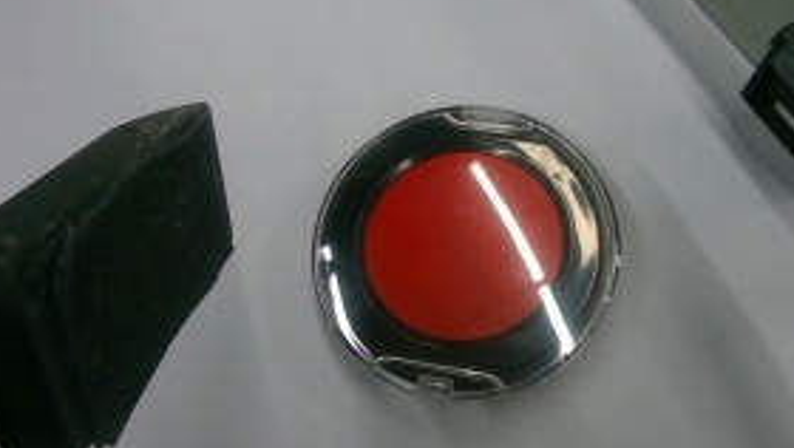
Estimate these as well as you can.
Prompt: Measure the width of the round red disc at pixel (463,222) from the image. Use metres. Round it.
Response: Approx. 0.04 metres.

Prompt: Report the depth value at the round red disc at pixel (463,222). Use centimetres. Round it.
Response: Approx. 13 centimetres.

